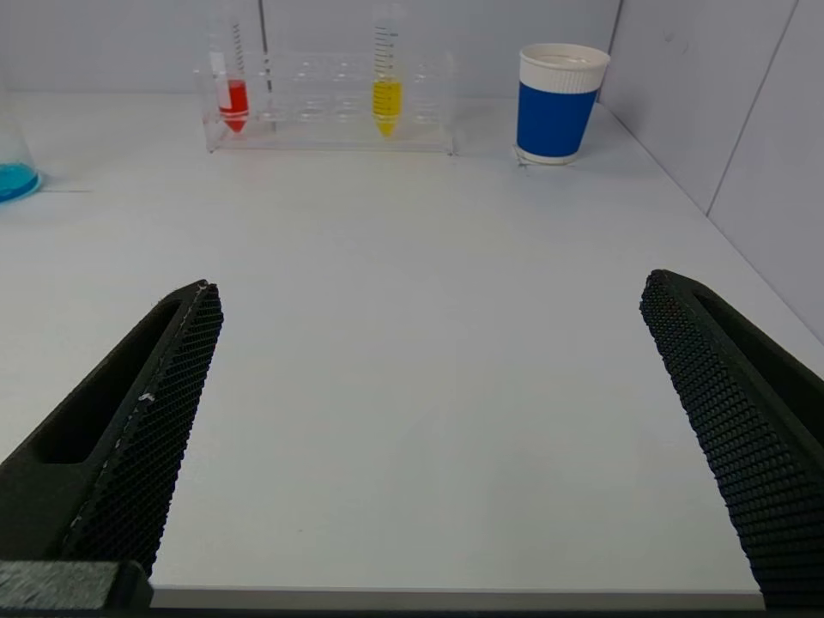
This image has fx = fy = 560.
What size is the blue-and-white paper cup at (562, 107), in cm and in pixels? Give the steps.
Actual size ≈ 11.0 cm
Endpoints: (560, 164), (565, 44)
Apparent size = sqrt((565 - 560)^2 + (164 - 44)^2) = 120 px
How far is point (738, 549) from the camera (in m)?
0.228
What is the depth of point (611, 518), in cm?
23.8
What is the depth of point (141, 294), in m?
0.358
